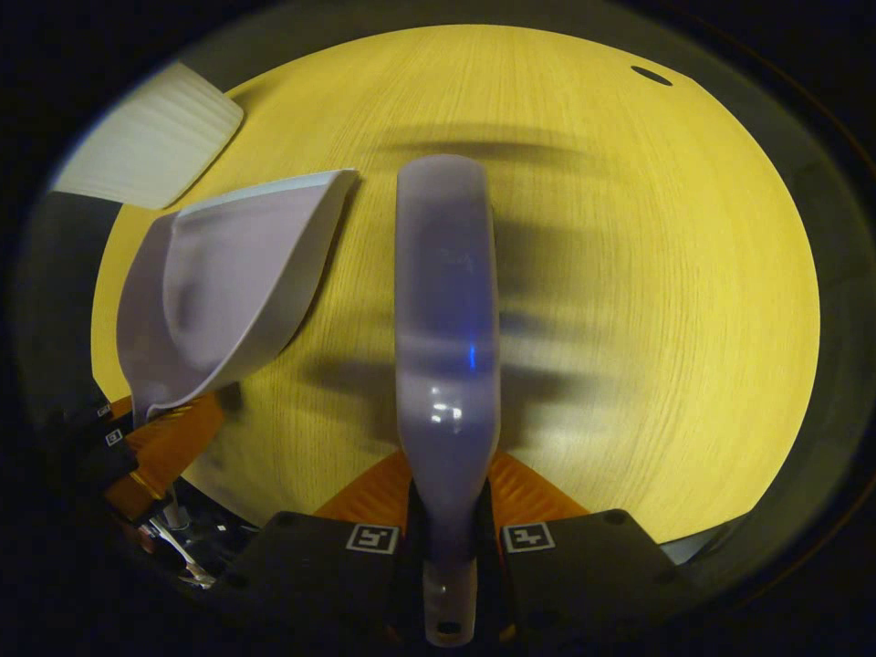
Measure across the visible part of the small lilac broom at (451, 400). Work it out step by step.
True size ≈ 3.3 cm
Opposite edges: (397, 402), (500, 400)
Size in pixels = √((500 − 397)² + (402 − 400)²) = 103 px
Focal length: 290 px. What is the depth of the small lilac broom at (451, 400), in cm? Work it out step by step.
Distance from the camera = focal length × true size ÷ size in pixels = 290 × 3.3 ÷ 103 = 9.3 cm
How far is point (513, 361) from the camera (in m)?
0.131
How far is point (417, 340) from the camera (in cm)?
8.8
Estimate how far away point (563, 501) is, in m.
0.081
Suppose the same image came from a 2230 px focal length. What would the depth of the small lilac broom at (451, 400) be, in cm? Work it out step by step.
Distance from the camera = focal length × true size ÷ size in pixels = 2230 × 3.3 ÷ 103 = 71.4 cm
